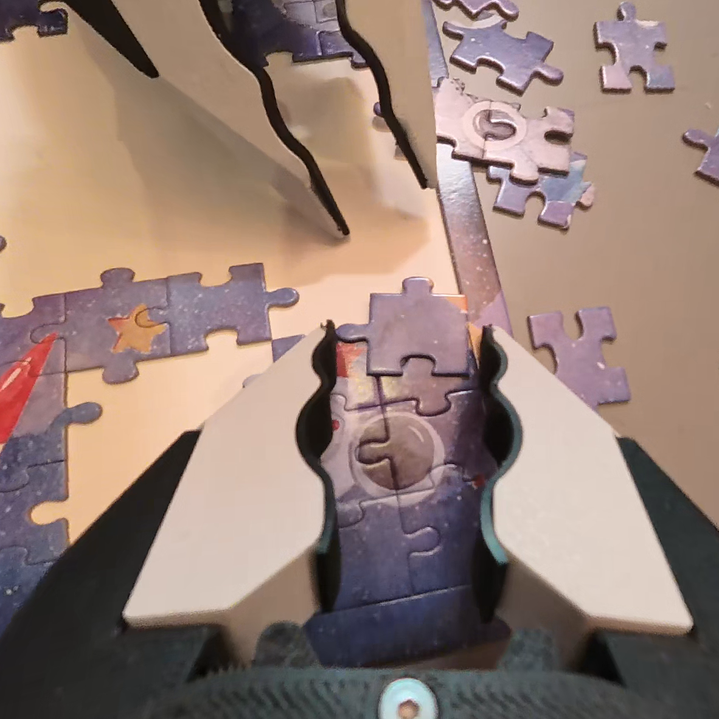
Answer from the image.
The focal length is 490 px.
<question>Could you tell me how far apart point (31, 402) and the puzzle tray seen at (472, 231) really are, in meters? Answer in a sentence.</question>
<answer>The distance separating point (31, 402) and the puzzle tray seen at (472, 231) is roughly 0.150 meters.</answer>
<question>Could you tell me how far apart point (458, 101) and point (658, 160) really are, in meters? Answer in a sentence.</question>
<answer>The distance separating point (458, 101) and point (658, 160) is roughly 0.076 meters.</answer>
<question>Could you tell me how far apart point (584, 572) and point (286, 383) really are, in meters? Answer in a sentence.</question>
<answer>The distance separating point (584, 572) and point (286, 383) is roughly 0.067 meters.</answer>
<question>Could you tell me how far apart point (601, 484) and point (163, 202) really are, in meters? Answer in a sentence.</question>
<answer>The distance separating point (601, 484) and point (163, 202) is roughly 0.165 meters.</answer>
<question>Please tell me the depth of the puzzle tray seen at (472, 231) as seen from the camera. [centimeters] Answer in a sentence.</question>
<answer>The range from the camera to the puzzle tray seen at (472, 231) is 16.6 centimeters.</answer>
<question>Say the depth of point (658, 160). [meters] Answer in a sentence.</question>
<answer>The range from the camera to point (658, 160) is 0.169 meters.</answer>
